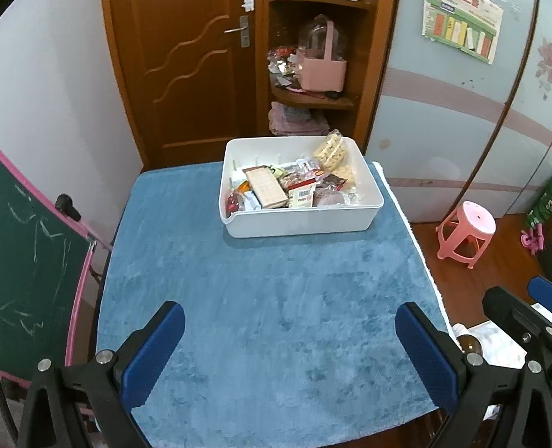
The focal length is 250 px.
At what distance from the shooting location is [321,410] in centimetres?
29.7

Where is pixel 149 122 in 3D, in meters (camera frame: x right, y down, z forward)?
(-0.833, -0.666, 1.400)

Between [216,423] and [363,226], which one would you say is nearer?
[216,423]

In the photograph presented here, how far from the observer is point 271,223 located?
18.35 inches

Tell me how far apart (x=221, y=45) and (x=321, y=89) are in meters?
0.67

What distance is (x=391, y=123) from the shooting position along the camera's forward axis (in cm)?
86.5

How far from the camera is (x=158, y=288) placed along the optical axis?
42.9 centimetres

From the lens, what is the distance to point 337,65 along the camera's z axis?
815mm

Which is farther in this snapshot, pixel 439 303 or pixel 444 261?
pixel 444 261

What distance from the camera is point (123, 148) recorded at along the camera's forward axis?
132.7 cm

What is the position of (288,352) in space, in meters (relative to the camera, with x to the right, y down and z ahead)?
(0.018, 0.202, 0.361)

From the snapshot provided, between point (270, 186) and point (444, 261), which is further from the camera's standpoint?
point (444, 261)

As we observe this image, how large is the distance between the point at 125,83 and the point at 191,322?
149.8cm

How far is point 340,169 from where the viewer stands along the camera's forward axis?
597 millimetres

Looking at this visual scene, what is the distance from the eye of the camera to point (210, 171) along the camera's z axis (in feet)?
2.10

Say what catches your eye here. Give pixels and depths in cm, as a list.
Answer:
- white bin (301, 224): 47.2 cm
- table (268, 324): 39.2 cm

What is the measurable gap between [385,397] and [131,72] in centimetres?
176.4

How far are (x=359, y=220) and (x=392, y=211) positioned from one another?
0.13 m
